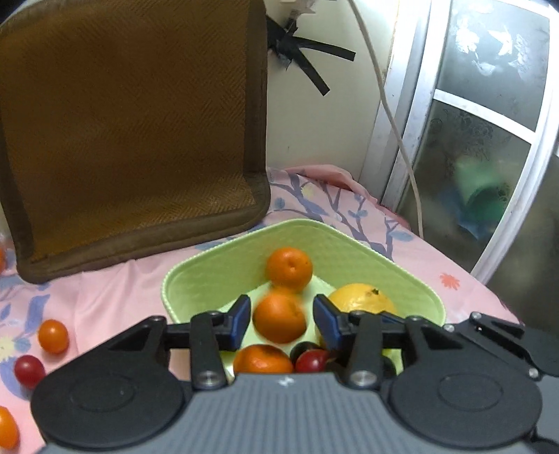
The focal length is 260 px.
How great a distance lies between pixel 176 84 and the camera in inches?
9.46

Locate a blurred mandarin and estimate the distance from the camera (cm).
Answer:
(280,317), 14.0 cm

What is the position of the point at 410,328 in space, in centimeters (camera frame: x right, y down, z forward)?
(4.6, 3.2, 8.3)

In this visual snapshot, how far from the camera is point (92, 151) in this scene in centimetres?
22.5

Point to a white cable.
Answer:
(392,120)

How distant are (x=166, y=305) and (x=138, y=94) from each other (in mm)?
235

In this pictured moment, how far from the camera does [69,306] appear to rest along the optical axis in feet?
0.559

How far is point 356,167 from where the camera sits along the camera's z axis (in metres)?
0.529

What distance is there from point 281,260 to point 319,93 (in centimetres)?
30.3

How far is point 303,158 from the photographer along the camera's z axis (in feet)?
1.433

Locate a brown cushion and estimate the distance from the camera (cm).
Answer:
(133,133), 24.4 cm

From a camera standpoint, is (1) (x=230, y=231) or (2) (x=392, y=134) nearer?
(1) (x=230, y=231)

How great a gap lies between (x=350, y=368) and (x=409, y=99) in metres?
0.544

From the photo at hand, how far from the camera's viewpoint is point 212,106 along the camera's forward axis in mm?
281

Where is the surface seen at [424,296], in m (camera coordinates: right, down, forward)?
(0.117, 0.047, 0.194)

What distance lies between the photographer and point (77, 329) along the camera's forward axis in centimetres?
15.1

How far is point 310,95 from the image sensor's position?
369mm

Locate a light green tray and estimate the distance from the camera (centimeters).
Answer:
[217,258], 20.2 centimeters

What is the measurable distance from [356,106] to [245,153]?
247 mm

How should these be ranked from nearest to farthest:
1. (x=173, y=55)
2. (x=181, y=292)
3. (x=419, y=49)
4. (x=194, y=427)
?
(x=194, y=427) < (x=181, y=292) < (x=173, y=55) < (x=419, y=49)

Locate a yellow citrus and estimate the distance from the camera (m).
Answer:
[362,298], 0.165 m

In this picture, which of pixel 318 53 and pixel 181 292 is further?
pixel 318 53
